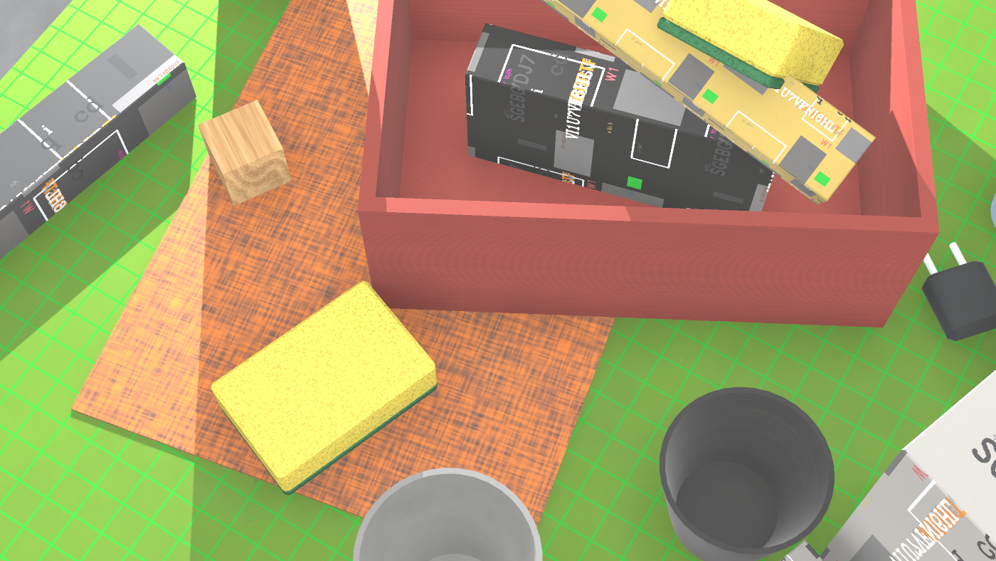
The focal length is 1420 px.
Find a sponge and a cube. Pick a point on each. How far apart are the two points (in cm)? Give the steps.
Sponge: at (326, 386), depth: about 78.5 cm
Cube: at (245, 152), depth: about 84.5 cm
Gap in the image plane: about 14.6 cm
Depth gap = 84.5 - 78.5 = 6.0 cm
Total distance = sqrt(gap in the image plane^2 + depth gap^2) = sqrt(14.6^2 + 6.0^2) = 15.8 cm
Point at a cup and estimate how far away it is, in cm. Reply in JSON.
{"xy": [744, 475], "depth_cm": 79.6}
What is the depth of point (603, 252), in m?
0.766
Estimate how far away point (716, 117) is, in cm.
74.5
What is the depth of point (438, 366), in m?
0.827
